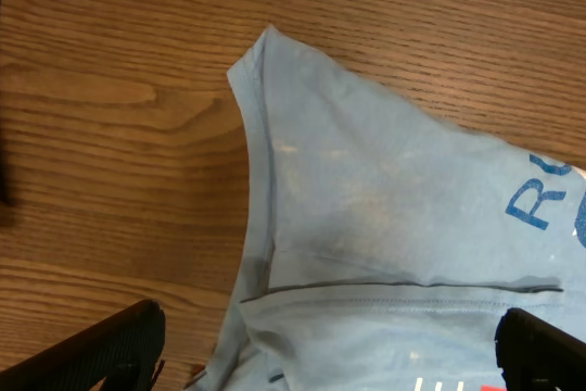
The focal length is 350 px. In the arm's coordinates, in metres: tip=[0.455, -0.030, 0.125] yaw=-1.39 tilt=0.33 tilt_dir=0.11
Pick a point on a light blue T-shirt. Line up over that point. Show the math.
Light blue T-shirt: pixel (424, 227)
Spot straight below the gripper: (327, 223)
Gap right in the picture: about 0.059 m
Gap up in the picture: about -0.001 m
Picture right, in the arm's axes = (cos(yaw), sin(yaw)) = (cos(-1.39), sin(-1.39)) = (0.180, -0.984)
Picture up, in the arm's axes = (-sin(yaw), cos(yaw)) = (0.984, 0.180)
Move = gap right * picture right + gap up * picture up = 0.059 * (0.180, -0.984) + (-0.001) * (0.984, 0.180) = (0.010, -0.058) m
New position = tip + move = (0.455, -0.030) + (0.010, -0.058) = (0.465, -0.088) m
Distance to move = sqrt(0.010^2 + (-0.058)^2) = 0.059 m
Lined up before moving (within 0.02 m)? 0.059 >= 0.02, so no
